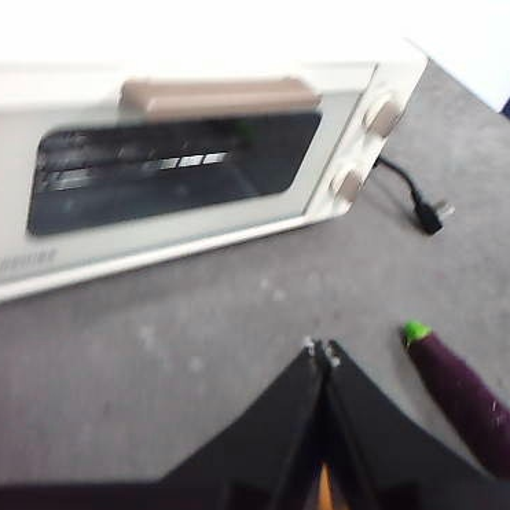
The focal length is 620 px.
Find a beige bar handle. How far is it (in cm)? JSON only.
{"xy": [164, 101], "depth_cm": 34.8}
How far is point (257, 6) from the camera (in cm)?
46.5
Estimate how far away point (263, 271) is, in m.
0.564
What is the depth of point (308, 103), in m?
0.422
